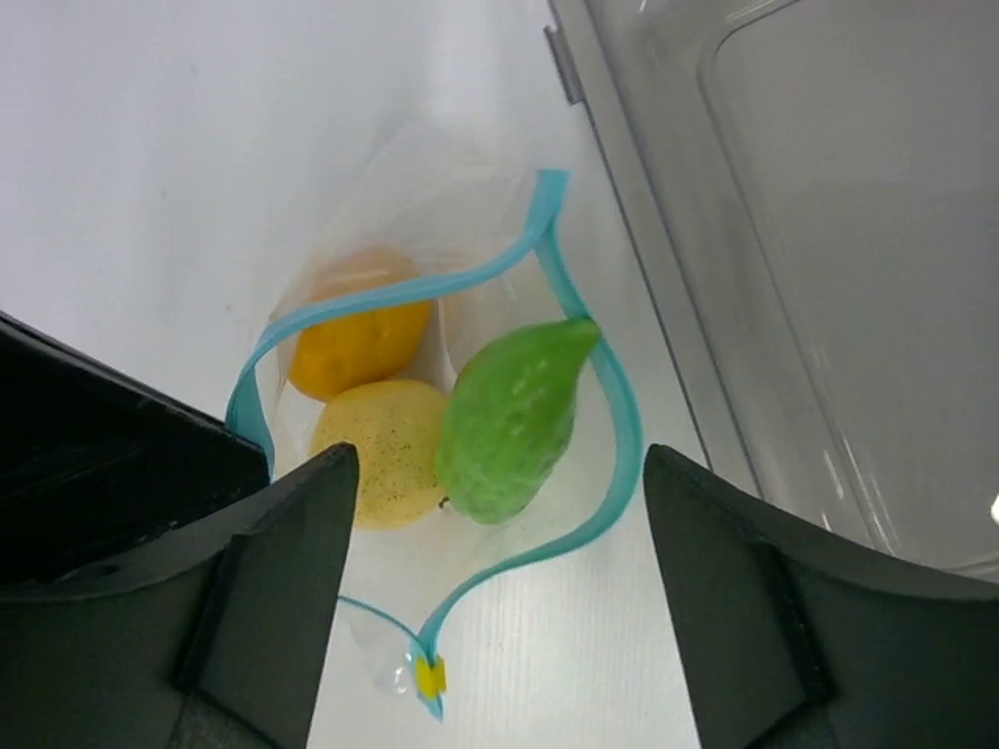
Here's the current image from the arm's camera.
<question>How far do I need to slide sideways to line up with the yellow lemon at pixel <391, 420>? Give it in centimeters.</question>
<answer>5.2cm left.</answer>
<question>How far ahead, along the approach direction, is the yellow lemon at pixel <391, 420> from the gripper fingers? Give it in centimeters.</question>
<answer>9.0cm.</answer>
